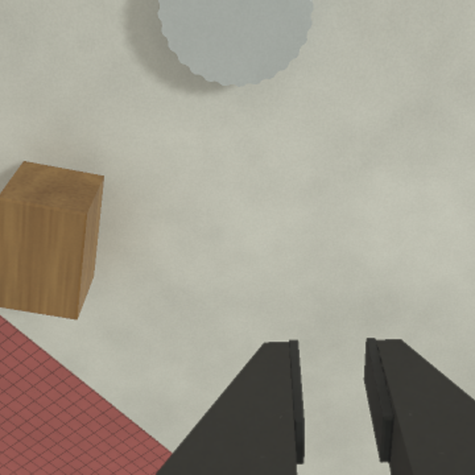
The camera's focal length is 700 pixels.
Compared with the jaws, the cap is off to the left.
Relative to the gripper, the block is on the left.
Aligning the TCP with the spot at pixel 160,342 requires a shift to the left.
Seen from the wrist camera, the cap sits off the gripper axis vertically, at 2.6 centimeters up.
